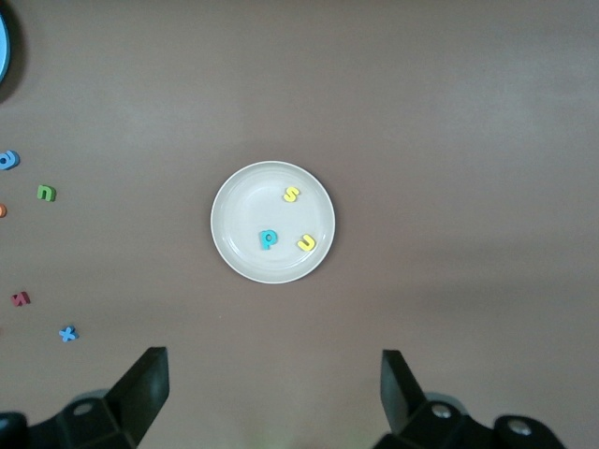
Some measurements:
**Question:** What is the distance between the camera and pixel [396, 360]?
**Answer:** It's 134 mm away.

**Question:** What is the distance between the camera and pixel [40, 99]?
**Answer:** It's 582 mm away.

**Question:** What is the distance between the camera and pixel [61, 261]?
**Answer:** It's 627 mm away.

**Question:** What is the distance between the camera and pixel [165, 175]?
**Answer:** It's 596 mm away.

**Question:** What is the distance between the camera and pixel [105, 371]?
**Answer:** It's 660 mm away.

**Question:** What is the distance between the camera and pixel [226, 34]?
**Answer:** It's 556 mm away.

